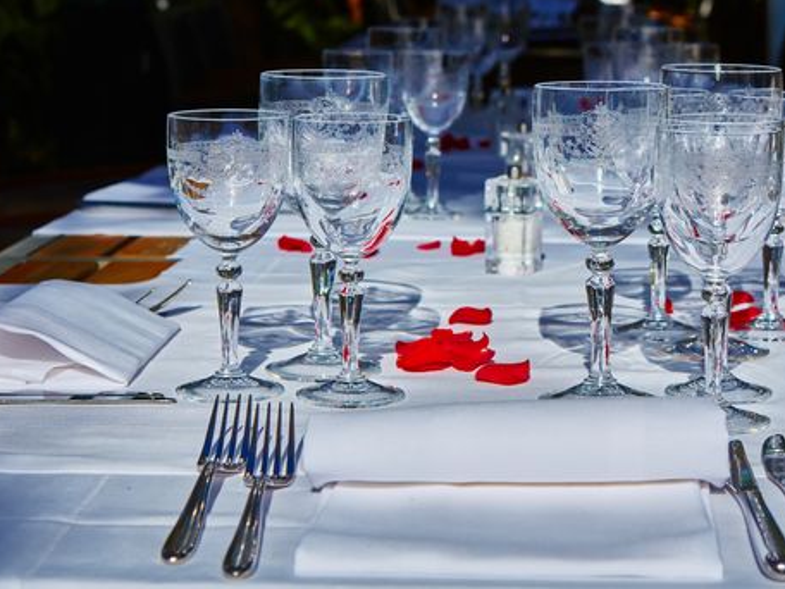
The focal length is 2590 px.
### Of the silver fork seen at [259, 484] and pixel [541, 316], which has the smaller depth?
The silver fork seen at [259, 484].

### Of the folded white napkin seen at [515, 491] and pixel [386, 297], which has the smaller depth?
The folded white napkin seen at [515, 491].

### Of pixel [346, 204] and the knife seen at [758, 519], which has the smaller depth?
The knife seen at [758, 519].

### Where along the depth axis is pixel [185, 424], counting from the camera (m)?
1.6 meters.

